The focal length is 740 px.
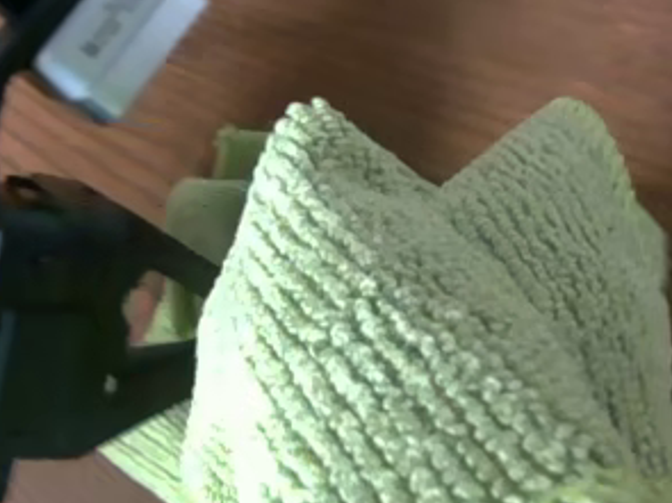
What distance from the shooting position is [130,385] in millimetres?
185

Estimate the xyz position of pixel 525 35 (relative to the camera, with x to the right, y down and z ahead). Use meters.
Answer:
(0.058, -0.067, 0.230)

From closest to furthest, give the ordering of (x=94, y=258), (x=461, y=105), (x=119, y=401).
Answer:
1. (x=94, y=258)
2. (x=119, y=401)
3. (x=461, y=105)

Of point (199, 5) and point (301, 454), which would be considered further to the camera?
point (199, 5)

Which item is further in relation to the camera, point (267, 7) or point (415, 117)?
point (267, 7)

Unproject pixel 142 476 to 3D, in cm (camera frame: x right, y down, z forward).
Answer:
(-6.0, 6.9, 22.7)

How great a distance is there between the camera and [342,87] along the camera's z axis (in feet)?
0.847

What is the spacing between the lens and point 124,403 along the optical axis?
18.3cm

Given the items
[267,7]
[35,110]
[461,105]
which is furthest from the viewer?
[35,110]

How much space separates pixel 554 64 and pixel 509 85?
0.047 feet

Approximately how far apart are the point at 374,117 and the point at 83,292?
0.125 metres

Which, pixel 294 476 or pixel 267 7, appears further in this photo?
pixel 267 7

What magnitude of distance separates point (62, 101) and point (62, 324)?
0.057 m

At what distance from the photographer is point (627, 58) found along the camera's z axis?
0.212m

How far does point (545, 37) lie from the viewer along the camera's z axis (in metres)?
0.226

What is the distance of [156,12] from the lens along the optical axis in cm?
18.6

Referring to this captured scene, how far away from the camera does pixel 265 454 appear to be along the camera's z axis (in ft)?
0.254

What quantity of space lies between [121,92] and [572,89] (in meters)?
0.128

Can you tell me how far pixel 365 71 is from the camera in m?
0.256

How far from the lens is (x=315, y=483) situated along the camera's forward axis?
7.3 cm

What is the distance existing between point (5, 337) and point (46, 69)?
0.066 m

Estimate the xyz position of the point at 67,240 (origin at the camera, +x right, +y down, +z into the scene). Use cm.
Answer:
(-5.6, -0.2, 15.2)
